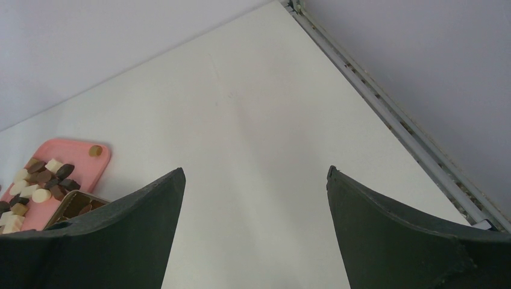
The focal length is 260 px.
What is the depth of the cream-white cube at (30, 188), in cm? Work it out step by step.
Physical span ≈ 3.7 cm
Edges: (22, 197), (36, 184)
Span in the image = √((36 - 22)² + (197 - 184)²) = 19 px
Depth = focal length × physical span / span in the image = 260 × 3.7 / 19 = 50.6 cm
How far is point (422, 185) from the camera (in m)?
0.357
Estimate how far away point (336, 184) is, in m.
0.130
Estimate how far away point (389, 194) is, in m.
0.362
